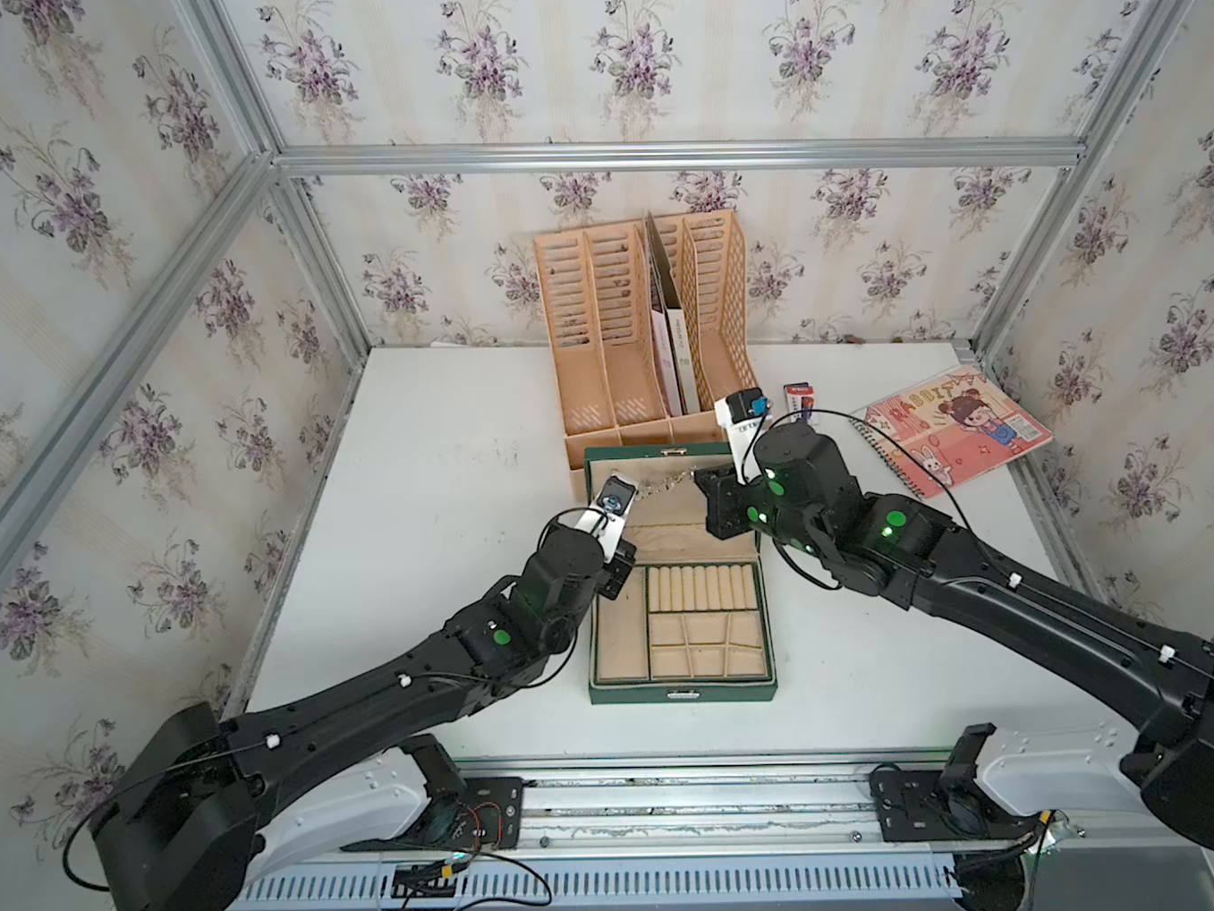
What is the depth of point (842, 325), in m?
1.25
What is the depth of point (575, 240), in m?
1.02
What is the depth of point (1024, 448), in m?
1.07
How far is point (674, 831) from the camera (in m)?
0.74
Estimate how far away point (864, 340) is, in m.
1.25
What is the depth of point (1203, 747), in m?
0.39
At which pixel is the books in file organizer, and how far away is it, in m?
(675, 325), 0.868 m
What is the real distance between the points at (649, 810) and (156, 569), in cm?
63.8
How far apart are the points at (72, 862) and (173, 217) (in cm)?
67.3
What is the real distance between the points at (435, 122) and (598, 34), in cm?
27.0
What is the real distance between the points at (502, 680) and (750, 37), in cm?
83.9
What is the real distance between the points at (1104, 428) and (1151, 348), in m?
0.14
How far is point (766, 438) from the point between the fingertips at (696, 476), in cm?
18.8
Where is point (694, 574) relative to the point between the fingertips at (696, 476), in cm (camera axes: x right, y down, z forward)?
0.6, 14.6, 12.7
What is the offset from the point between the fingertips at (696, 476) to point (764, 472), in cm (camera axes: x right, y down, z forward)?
4.5, -2.4, -19.1
